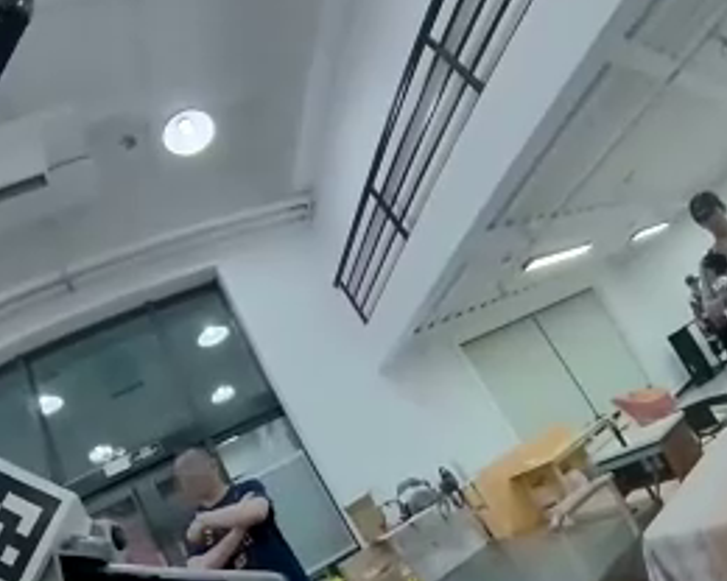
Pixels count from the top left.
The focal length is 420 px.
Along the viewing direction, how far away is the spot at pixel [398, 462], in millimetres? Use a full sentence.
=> In camera coordinates, the spot at pixel [398, 462] has a depth of 4325 millimetres.
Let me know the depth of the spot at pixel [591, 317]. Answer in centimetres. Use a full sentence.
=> The camera sees the spot at pixel [591, 317] at a depth of 633.8 centimetres.
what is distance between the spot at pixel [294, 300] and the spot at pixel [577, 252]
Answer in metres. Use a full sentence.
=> The direct distance between the spot at pixel [294, 300] and the spot at pixel [577, 252] works out to 3.358 metres.
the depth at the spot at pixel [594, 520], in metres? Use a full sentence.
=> Measured from the camera, the spot at pixel [594, 520] is 2.819 metres away.
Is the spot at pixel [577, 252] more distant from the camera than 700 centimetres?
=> No.
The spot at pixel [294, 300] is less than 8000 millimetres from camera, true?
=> Yes.
